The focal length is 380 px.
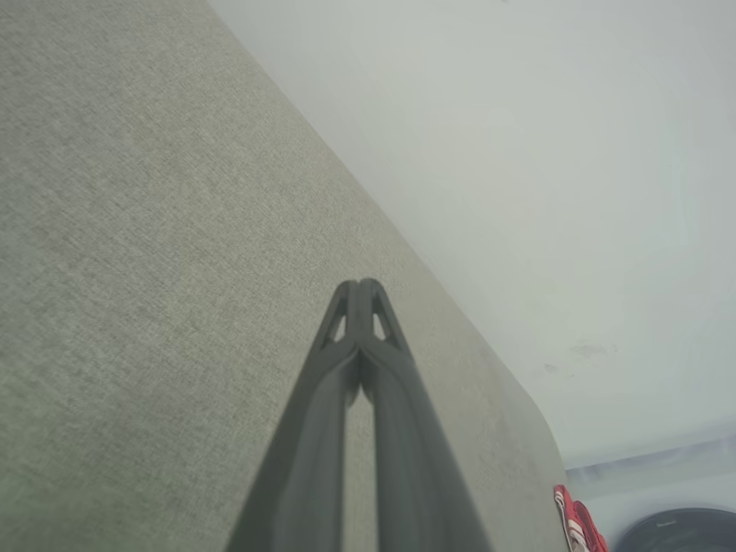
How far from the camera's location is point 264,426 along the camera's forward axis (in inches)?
7.63

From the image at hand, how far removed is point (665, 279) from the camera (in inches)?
27.49

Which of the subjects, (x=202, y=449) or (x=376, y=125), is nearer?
(x=202, y=449)

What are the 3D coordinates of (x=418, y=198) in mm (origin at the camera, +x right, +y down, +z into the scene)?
(94, -141, 676)

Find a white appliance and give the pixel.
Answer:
(723, 478)

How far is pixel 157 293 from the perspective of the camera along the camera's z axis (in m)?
0.177

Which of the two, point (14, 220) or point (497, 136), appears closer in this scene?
point (14, 220)

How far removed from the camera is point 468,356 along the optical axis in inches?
17.14

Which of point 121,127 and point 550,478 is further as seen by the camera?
point 550,478

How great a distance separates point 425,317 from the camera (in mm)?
385

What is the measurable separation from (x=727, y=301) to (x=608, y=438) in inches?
20.34

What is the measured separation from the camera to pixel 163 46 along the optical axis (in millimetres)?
252

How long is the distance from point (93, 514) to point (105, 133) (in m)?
0.172

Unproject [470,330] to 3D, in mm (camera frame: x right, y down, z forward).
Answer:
(132, 70, 481)

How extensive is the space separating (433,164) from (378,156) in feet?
0.314

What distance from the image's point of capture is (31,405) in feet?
0.421

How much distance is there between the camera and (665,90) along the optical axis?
0.511 metres

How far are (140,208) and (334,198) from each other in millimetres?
184
